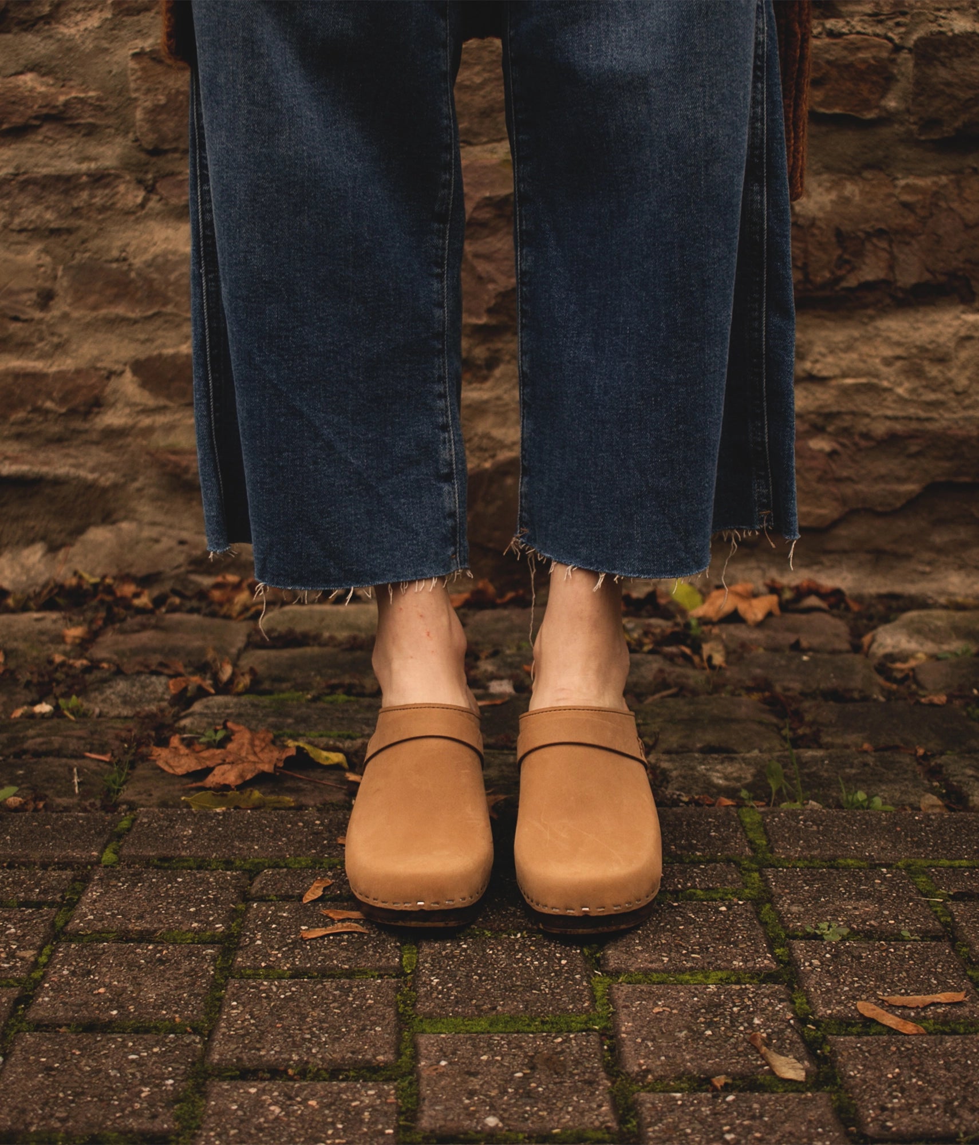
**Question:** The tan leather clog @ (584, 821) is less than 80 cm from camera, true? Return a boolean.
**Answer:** False

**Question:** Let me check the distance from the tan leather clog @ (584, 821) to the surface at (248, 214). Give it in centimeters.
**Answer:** Around 50 cm

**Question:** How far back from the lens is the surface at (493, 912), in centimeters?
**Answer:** Around 121 cm

